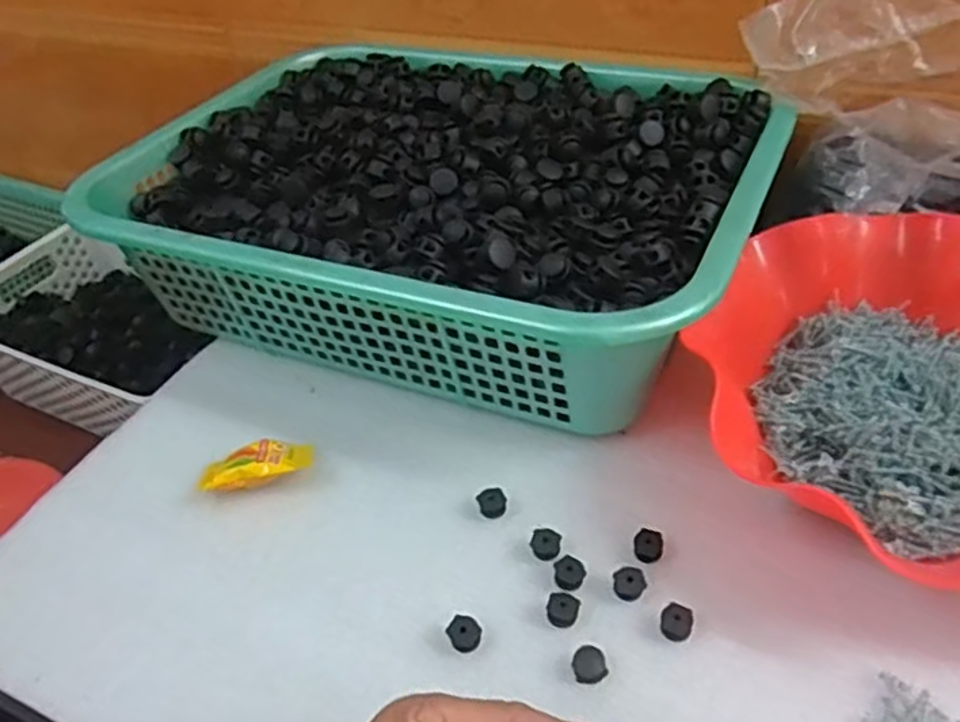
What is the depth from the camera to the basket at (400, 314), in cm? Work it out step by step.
Opposite edges: (73, 180), (728, 286)
Real size across the line of sight ≈ 42.9 cm
Size in pixels = √((728 − 73)² + (286 − 180)²) = 664 px
Focal length ≈ 790 px
Depth = focal length × real size ÷ size in pixels = 790 × 42.9 ÷ 664 = 51.0 cm
